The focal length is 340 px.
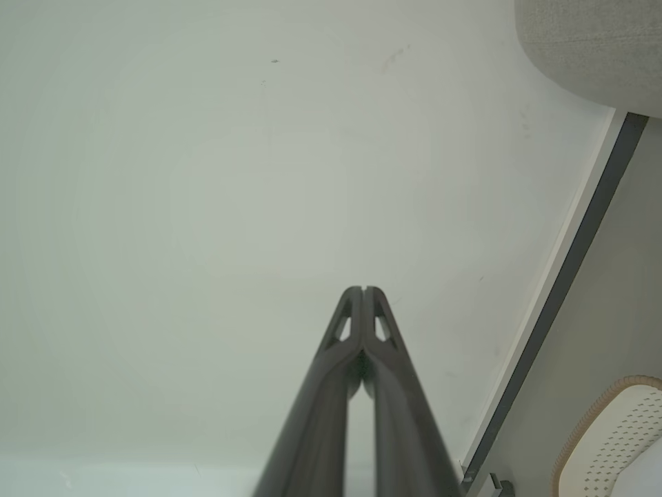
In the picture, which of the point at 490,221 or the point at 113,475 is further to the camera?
the point at 113,475

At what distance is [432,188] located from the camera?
1.874 feet

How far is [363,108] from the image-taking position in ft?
1.706

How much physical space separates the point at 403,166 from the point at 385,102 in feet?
0.329

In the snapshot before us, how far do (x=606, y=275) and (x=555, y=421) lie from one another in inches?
13.40

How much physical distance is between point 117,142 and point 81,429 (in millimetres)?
771

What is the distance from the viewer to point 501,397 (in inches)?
31.69

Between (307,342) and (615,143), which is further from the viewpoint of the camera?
(307,342)

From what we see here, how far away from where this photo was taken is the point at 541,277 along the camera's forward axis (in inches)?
25.41

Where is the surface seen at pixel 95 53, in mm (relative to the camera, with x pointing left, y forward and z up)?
(322, 505, 267)

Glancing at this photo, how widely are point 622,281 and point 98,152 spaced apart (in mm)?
888

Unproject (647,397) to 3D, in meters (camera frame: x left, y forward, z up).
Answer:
(-0.390, 0.354, -0.183)

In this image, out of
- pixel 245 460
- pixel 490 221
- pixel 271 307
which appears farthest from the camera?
pixel 245 460

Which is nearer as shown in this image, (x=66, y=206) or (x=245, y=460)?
(x=66, y=206)

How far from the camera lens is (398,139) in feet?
1.765

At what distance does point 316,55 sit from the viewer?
1.615 feet

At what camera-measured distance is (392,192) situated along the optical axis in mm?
577

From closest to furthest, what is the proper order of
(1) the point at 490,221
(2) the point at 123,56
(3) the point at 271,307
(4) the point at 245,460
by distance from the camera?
(2) the point at 123,56, (1) the point at 490,221, (3) the point at 271,307, (4) the point at 245,460

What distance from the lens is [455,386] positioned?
0.796m

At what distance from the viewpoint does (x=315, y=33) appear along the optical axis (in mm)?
480

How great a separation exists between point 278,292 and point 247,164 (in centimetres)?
24.7

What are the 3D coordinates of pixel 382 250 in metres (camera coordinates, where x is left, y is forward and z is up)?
(-0.096, 0.627, -0.003)

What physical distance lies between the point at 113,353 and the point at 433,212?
73.3cm
